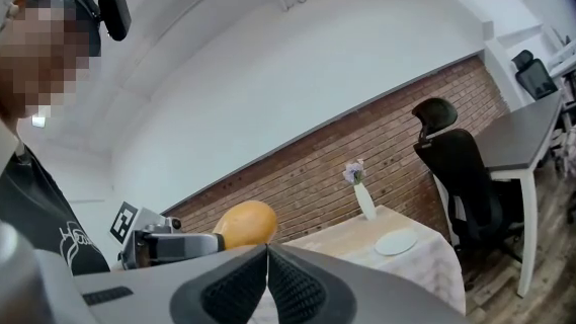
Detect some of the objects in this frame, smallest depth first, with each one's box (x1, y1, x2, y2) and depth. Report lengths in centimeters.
white plate: [375, 228, 417, 256]; 41.0 cm
white vase: [353, 183, 377, 221]; 75.3 cm
purple flower: [342, 159, 365, 185]; 76.4 cm

